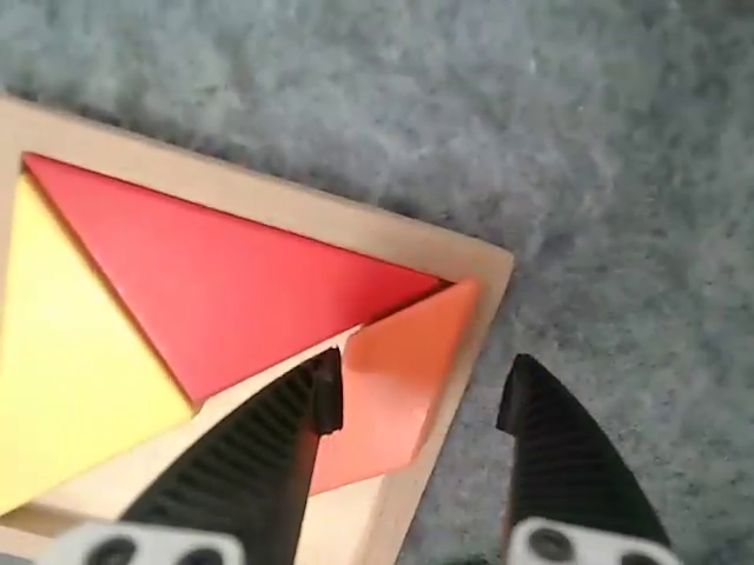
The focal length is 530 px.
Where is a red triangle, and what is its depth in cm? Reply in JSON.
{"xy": [229, 293], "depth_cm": 12.7}
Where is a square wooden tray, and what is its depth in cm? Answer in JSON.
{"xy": [357, 523], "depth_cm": 15.4}
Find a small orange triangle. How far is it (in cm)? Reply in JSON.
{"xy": [398, 359], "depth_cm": 12.9}
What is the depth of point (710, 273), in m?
0.133
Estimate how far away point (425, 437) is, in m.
0.138
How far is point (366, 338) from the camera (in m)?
0.128
